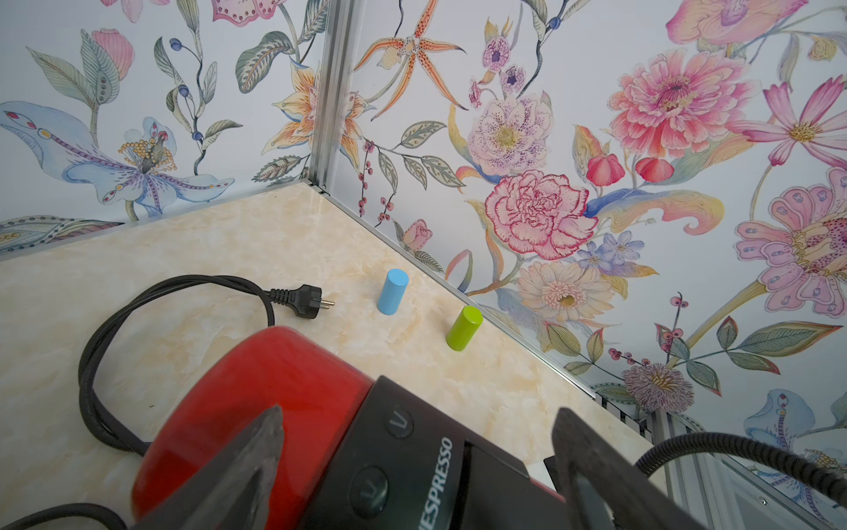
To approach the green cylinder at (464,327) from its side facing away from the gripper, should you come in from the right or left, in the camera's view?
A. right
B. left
A. right

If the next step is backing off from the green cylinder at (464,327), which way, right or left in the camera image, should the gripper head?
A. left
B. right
A. left

